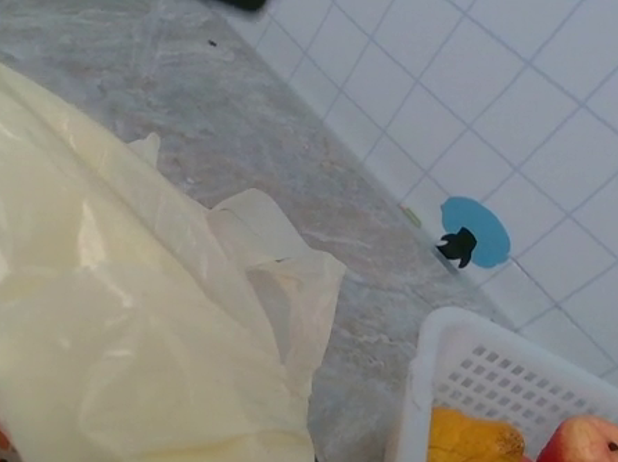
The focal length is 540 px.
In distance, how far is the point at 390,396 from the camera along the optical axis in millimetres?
439

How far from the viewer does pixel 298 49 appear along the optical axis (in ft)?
2.316

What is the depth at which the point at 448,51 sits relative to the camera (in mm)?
578

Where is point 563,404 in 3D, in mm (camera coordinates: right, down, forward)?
(180, 124, 395)

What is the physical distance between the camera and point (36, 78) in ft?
1.649

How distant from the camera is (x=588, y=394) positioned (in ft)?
1.276

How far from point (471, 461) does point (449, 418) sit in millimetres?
33

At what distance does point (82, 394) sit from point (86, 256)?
0.022m

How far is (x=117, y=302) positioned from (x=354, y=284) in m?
0.442

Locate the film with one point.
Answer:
[133, 381]

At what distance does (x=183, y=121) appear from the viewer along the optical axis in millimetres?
557

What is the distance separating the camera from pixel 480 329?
37.5 centimetres

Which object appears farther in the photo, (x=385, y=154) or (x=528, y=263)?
(x=385, y=154)

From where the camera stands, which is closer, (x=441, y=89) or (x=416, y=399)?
(x=416, y=399)

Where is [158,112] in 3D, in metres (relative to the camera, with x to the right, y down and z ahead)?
(-0.154, -0.121, 0.548)

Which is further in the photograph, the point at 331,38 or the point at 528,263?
the point at 331,38

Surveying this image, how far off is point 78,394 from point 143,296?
0.016m

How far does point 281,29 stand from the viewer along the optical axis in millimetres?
716
